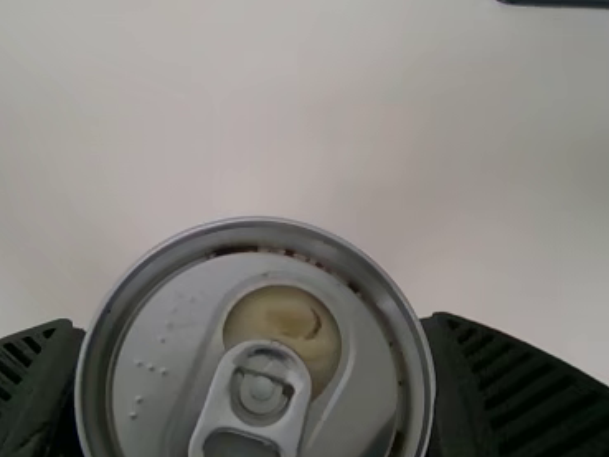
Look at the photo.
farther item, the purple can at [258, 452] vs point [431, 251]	Point [431, 251]
